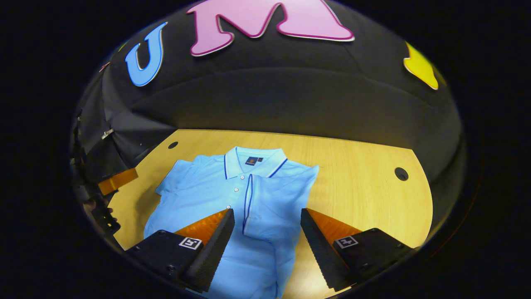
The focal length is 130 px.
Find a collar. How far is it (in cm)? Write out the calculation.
Location: (275, 159)
Endpoints: (224, 163), (286, 160)
Span in pixels = √((286 - 224)² + (163 - 160)²) = 62 px
Physical span ≈ 16.9 cm
Depth = focal length × physical span / span in pixels = 130 × 16.9 / 62 = 35.4 cm
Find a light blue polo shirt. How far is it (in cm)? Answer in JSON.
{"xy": [247, 180], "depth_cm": 30.1}
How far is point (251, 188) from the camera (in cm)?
27.4
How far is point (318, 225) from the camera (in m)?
0.097
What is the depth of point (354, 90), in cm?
21.7
